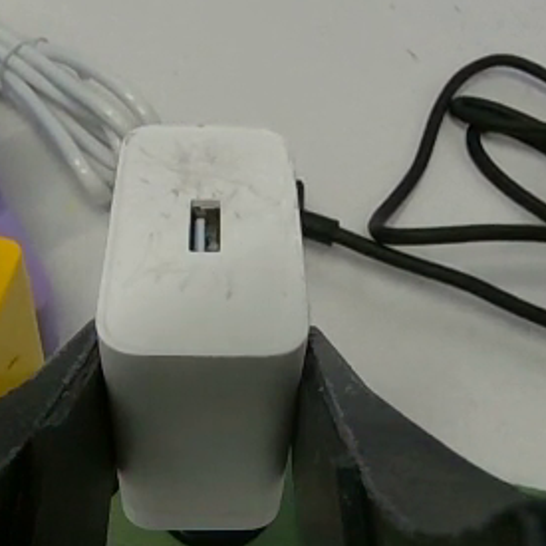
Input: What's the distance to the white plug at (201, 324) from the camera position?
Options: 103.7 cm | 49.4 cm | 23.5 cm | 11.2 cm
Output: 11.2 cm
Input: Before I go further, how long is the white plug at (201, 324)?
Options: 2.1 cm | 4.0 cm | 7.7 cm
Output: 7.7 cm
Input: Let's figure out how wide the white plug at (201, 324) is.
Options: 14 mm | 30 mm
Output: 30 mm
